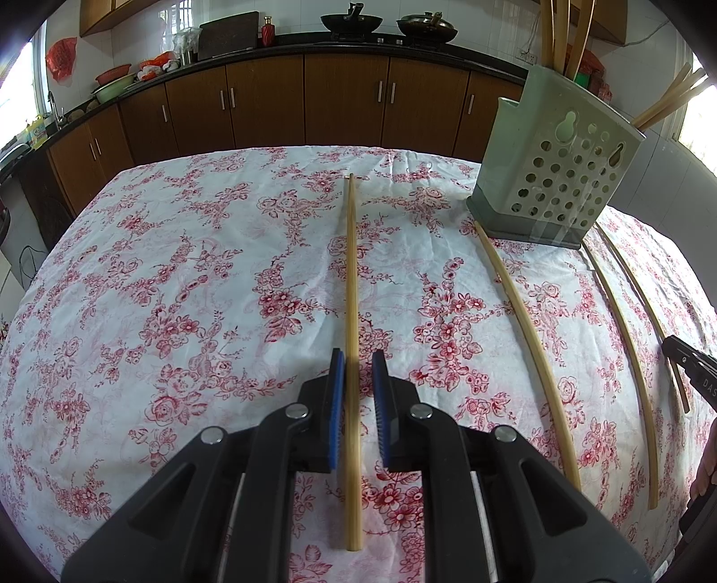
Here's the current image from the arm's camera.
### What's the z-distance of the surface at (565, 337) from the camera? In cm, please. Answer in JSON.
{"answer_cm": 14.4}

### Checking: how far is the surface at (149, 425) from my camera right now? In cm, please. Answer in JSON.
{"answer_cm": 9.6}

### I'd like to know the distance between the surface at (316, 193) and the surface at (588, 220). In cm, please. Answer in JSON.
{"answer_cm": 25.6}

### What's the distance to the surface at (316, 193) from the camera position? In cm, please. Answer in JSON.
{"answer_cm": 22.2}

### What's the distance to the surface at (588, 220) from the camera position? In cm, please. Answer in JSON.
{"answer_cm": 18.4}

